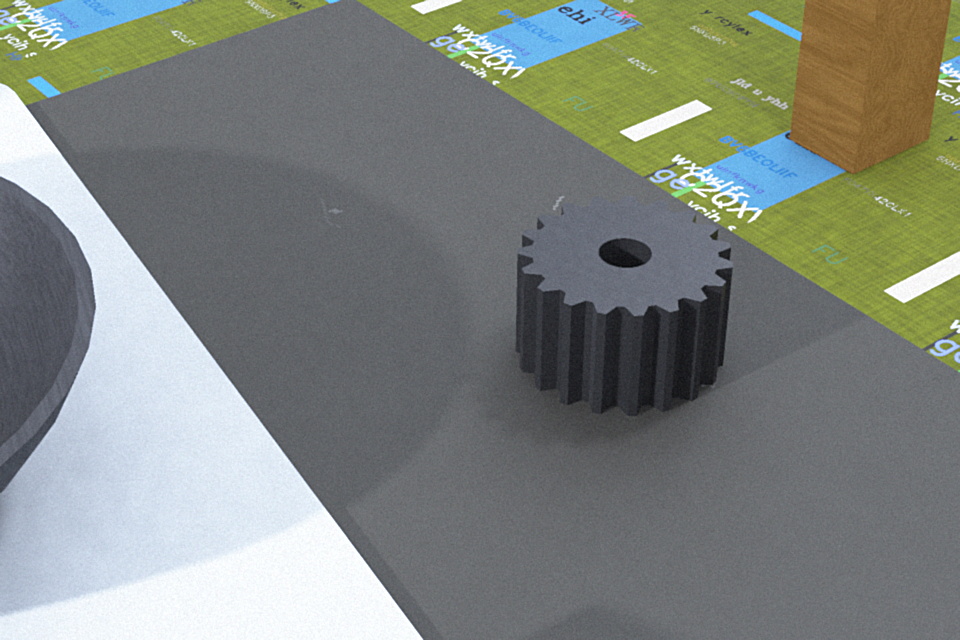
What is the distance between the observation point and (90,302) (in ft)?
1.096

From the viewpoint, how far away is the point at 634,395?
1.197 ft

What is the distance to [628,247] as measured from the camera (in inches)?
14.81

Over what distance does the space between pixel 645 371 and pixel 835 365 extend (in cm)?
4.2

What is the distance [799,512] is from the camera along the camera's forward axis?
1.133 feet

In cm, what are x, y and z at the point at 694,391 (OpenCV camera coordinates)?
(4.2, 1.4, 37.0)

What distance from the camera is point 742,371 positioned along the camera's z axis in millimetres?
379

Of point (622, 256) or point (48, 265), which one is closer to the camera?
point (48, 265)

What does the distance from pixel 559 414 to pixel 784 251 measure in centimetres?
152.0

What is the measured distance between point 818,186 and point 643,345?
1.634 metres

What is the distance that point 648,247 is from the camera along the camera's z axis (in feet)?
1.223

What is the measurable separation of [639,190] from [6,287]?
0.147 m

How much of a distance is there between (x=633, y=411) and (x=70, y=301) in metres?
0.108

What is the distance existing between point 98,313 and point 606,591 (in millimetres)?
127

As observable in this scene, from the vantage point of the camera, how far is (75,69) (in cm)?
215.2

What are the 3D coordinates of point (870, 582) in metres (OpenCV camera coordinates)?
(0.068, 0.045, 0.331)

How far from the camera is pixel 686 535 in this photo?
1.116 ft

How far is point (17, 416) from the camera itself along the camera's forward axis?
0.338 m

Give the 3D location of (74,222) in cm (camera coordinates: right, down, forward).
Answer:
(-8.9, -2.1, 41.9)
